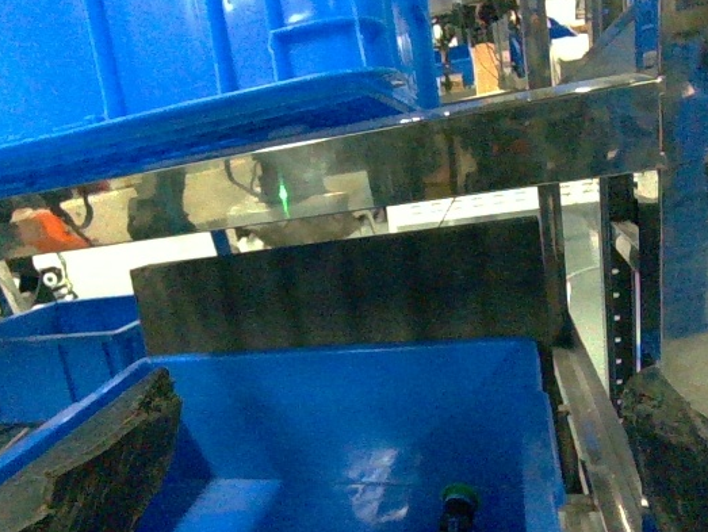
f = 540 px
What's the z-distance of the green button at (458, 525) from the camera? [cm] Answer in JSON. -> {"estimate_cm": 48.5}
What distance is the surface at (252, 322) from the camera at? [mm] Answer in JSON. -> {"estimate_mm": 626}
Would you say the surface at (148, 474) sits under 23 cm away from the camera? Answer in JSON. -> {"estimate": true}
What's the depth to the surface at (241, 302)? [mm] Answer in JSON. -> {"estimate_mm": 624}
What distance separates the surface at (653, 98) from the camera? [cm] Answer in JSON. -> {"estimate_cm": 21.6}
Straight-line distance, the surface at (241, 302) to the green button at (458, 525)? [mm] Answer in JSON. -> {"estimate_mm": 324}
